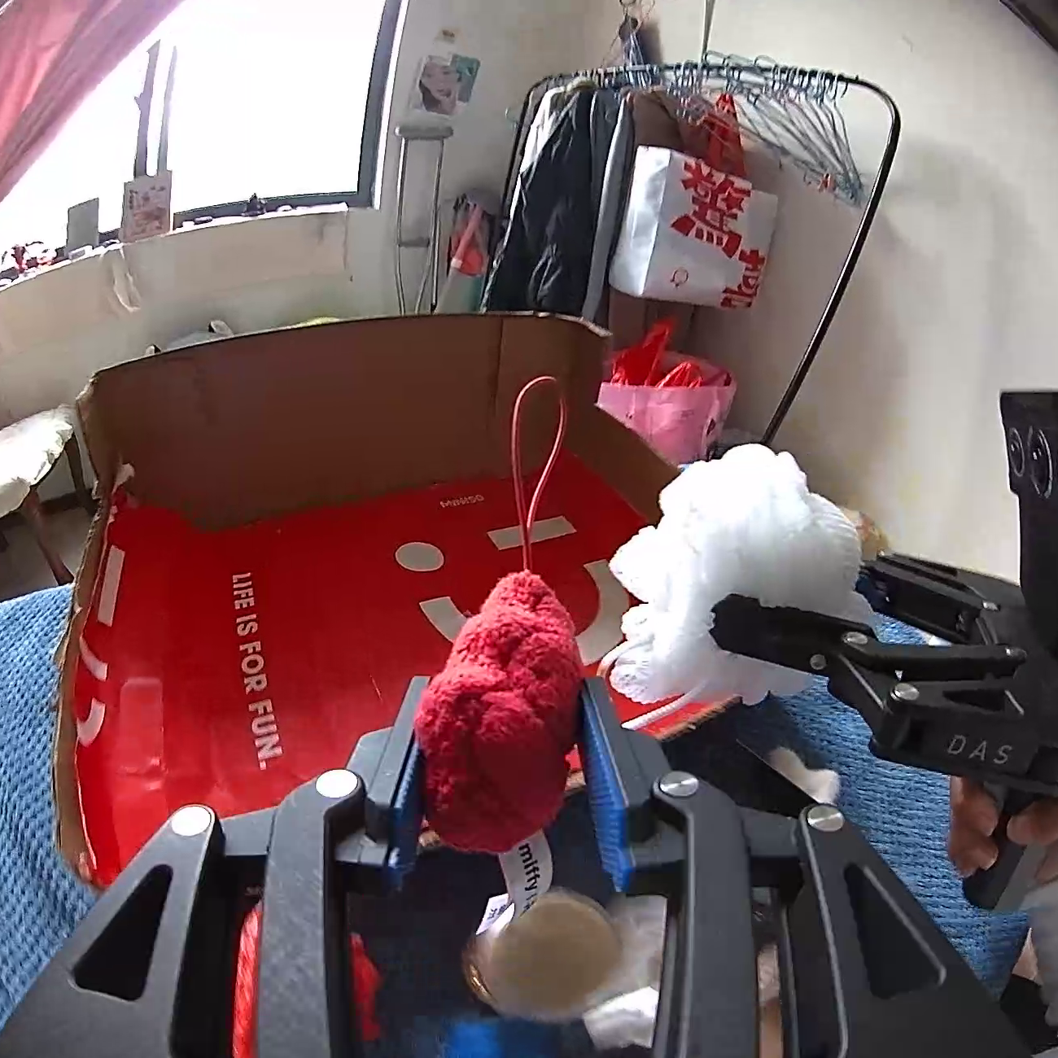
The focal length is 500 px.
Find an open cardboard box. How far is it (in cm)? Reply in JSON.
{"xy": [343, 424], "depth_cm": 30.2}
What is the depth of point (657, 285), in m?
0.780
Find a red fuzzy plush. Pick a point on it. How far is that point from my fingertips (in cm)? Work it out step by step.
Where the fingertips would meet: pixel (504, 694), depth ≈ 13.1 cm
Red fuzzy plush: pixel (498, 717), depth ≈ 9.0 cm
Forward = object depth - fingertip depth = 9.0 - 13.1 = -4.1 cm
Right of the fingertips ≈ -0.1 cm
Down from the fingertips ≈ -0.6 cm
Distance = sqrt(forward^2 + right^2 + down^2) = sqrt((-4.1)^2 + (-0.1)^2 + (-0.6)^2) = 4.1 cm
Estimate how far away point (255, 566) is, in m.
0.285
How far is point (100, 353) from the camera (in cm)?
108.7
